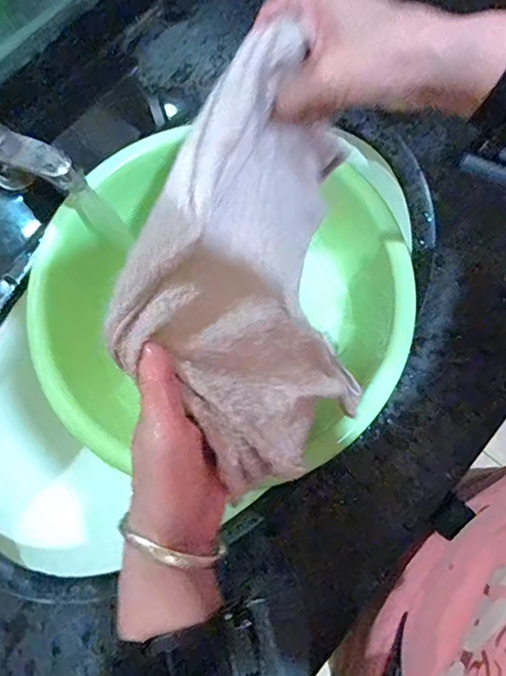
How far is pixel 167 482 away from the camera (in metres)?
0.235

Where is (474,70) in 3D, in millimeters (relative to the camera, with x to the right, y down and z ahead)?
(114, -138, 249)

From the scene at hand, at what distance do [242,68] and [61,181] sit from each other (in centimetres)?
19.2

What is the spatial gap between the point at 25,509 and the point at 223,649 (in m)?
0.419

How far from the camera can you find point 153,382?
0.243 m

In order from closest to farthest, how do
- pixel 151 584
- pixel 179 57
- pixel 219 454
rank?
pixel 151 584 < pixel 219 454 < pixel 179 57

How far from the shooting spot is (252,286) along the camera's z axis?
0.309 metres

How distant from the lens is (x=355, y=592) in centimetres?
36.6

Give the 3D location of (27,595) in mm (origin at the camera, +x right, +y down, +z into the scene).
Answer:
(-178, 203, 383)

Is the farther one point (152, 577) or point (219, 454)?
point (219, 454)

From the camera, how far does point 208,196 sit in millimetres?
275

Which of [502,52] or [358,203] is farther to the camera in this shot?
[358,203]

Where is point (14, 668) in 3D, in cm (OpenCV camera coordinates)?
(-18.3, 25.3, 37.1)

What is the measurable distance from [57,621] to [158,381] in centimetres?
26.0

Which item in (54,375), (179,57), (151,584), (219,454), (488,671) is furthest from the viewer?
(179,57)

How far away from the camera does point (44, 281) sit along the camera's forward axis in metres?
0.444

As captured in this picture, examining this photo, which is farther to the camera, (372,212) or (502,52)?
(372,212)

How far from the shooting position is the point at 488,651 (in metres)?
0.212

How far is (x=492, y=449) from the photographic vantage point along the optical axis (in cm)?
112.8

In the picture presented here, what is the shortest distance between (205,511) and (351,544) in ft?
0.575

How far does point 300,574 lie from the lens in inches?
14.30

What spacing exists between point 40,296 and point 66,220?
79 millimetres

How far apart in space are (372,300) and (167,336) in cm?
27.7
